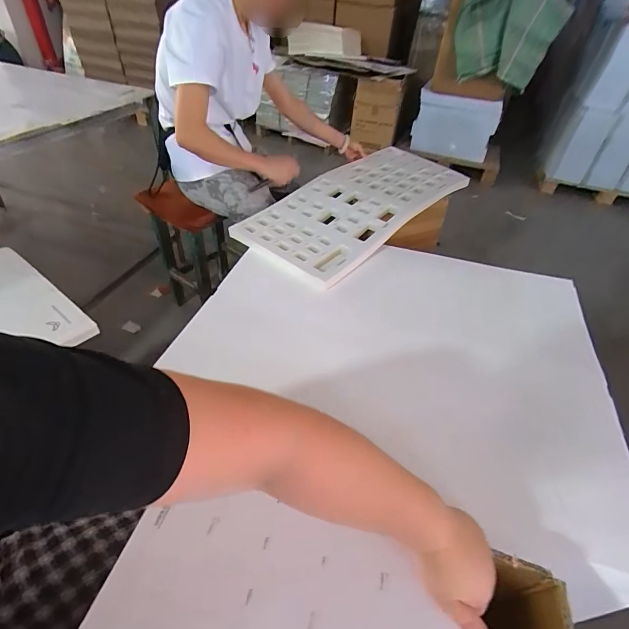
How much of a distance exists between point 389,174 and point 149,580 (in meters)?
1.282

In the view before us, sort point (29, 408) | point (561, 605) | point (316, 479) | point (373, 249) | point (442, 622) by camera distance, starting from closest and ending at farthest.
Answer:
point (29, 408), point (316, 479), point (442, 622), point (561, 605), point (373, 249)

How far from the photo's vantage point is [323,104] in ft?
8.415

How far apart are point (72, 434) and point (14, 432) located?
0.028 meters

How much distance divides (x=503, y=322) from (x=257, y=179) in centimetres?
81.1

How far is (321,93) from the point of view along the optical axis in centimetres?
255.2

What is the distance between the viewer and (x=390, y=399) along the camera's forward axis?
675 mm

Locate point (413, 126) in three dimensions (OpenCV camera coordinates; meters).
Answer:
(0.693, -1.315, 2.587)

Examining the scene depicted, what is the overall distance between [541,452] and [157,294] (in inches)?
57.56

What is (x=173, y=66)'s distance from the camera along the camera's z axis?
100.2 cm

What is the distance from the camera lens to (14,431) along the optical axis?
205mm

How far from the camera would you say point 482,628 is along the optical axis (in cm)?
35.7

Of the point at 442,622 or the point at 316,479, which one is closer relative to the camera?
the point at 316,479

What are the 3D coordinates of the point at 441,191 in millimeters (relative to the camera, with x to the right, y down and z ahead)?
(422, -408, 1229)

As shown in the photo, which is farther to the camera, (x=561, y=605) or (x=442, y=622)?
(x=561, y=605)

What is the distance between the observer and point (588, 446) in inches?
24.85

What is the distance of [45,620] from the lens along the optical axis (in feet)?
1.273

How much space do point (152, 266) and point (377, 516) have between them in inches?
58.31

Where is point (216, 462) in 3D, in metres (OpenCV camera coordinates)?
(-0.069, 0.105, 0.261)

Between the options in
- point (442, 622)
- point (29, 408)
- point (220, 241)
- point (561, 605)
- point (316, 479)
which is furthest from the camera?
point (220, 241)

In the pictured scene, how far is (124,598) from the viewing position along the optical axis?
367mm

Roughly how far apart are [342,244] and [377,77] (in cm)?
202.0

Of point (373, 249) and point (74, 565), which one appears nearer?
point (74, 565)
